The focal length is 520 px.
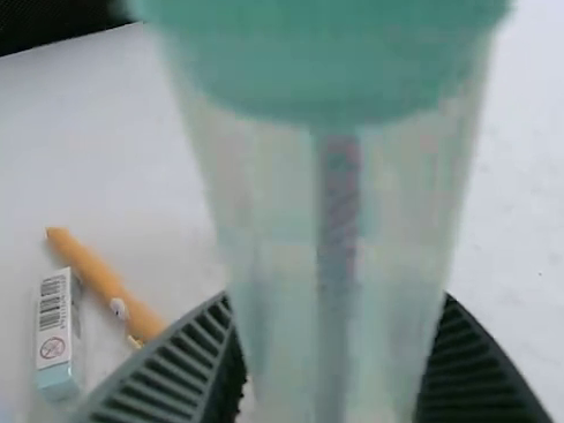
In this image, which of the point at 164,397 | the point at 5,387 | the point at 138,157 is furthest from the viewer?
the point at 138,157

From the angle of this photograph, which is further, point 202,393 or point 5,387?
point 5,387

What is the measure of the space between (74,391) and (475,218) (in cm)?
21.8

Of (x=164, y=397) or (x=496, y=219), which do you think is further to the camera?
(x=496, y=219)

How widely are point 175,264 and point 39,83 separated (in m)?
0.206

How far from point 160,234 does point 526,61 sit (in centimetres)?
29.2

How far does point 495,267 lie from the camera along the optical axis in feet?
0.872

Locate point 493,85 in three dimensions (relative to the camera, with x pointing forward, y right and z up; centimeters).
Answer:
(36.2, 14.9, 8.8)

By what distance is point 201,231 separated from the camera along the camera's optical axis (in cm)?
29.1

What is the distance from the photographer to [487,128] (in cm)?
33.4

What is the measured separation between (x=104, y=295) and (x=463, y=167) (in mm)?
212

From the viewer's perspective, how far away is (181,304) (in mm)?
261

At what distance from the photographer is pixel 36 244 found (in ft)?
0.953

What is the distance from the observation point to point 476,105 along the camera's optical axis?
34.5 centimetres

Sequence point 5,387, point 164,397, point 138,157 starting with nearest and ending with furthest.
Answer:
1. point 164,397
2. point 5,387
3. point 138,157

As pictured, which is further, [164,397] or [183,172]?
[183,172]

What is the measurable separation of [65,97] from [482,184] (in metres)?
0.291

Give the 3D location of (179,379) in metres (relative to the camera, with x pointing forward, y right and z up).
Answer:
(0.099, -0.019, -0.031)

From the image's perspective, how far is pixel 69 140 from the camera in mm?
346

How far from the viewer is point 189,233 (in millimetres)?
290

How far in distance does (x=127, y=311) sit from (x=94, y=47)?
25.1cm

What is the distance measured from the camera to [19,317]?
0.261 m

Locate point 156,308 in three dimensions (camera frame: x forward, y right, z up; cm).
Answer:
(26.0, -6.2, -4.8)
